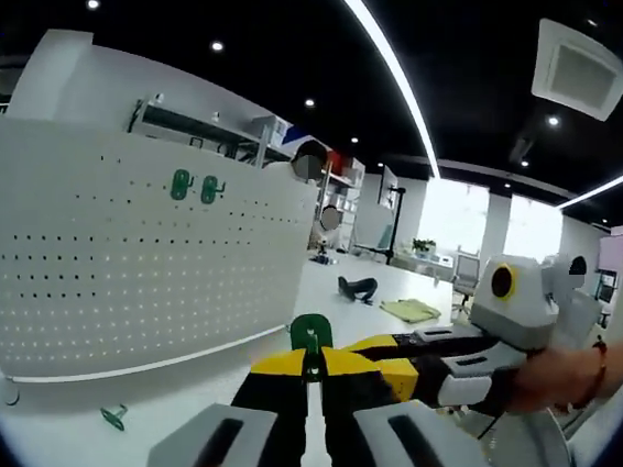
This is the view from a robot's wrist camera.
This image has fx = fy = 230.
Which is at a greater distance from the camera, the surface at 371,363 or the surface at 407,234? the surface at 407,234
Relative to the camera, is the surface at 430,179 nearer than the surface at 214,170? no
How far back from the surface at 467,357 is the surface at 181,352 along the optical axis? 8.9 inches
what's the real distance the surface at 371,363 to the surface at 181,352 15.8 inches
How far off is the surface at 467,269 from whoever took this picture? 126.4 inches
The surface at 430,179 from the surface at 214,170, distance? 239.2 inches
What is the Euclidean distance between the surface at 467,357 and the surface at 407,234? 226.4 inches
